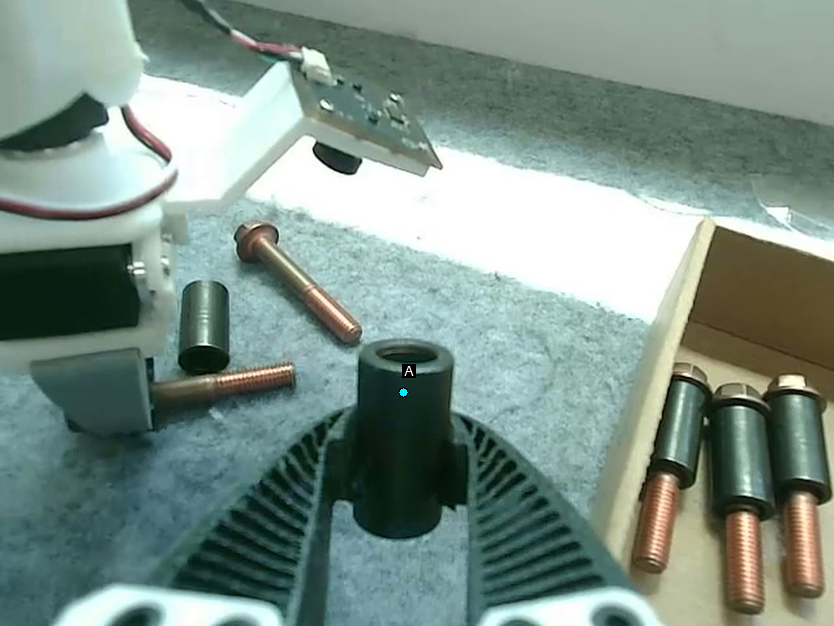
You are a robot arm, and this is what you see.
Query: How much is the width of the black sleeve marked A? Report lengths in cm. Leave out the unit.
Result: 2.0
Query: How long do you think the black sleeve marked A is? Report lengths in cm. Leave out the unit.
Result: 4.1
